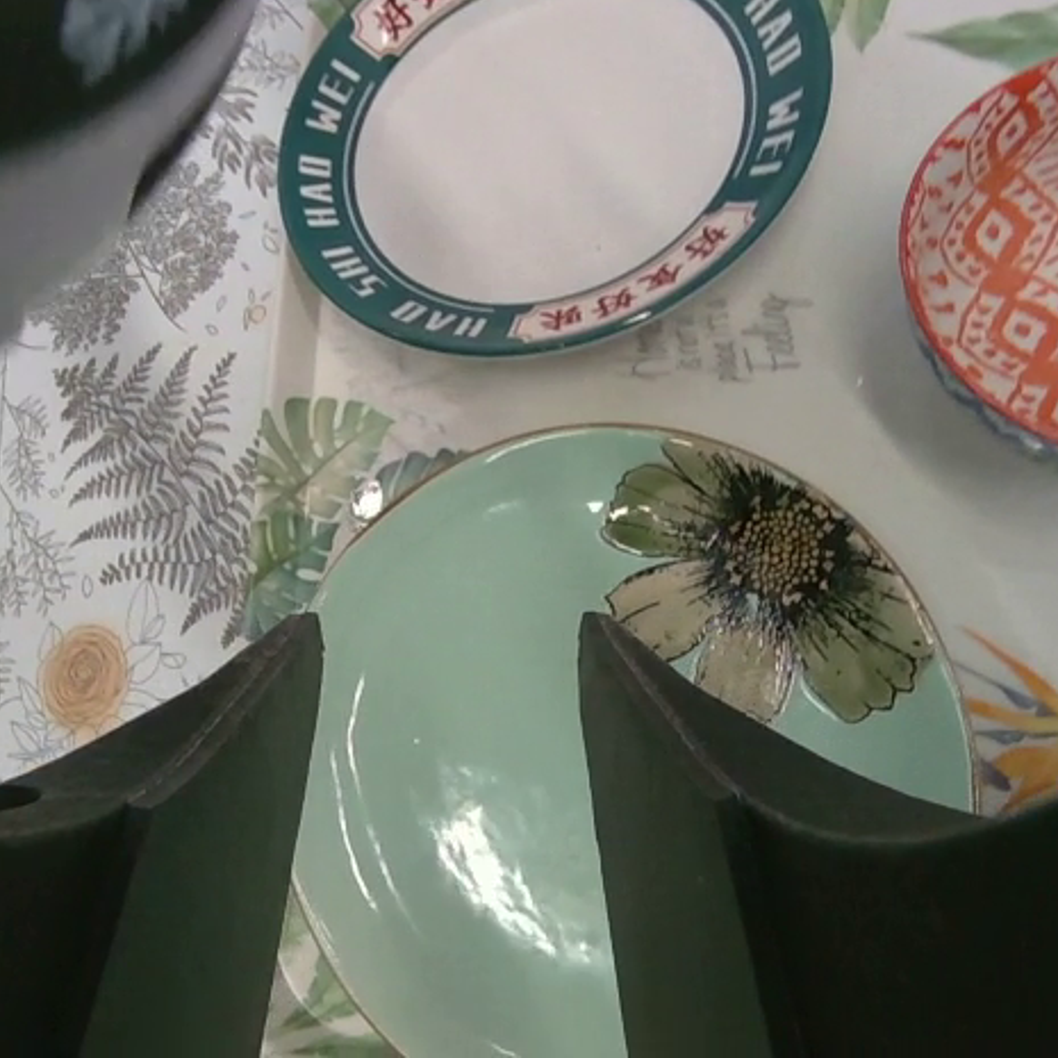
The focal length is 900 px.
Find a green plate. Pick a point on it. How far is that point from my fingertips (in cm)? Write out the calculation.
Where the fingertips would meet: pixel (447, 637), depth: about 14.9 cm
Green plate: pixel (447, 881), depth: about 26.7 cm
Forward = object depth - fingertip depth = 26.7 - 14.9 = 11.8 cm
Right of the fingertips: about -0.1 cm
Down from the fingertips: about 8.9 cm
Distance = sqrt(forward^2 + right^2 + down^2) = sqrt(11.8^2 + (-0.1)^2 + 8.9^2) = 14.8 cm
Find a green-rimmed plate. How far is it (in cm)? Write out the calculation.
Pixel: (533, 153)
Opposite edges: (280, 161), (808, 161)
Size in the image = 808 - 280 = 528 px
Real size: about 19.3 cm
Distance = focal length * real size / size in the image = 900 * 19.3 / 528 = 32.9 cm
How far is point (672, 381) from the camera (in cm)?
29.8
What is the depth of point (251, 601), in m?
0.32
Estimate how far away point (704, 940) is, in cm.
7.4
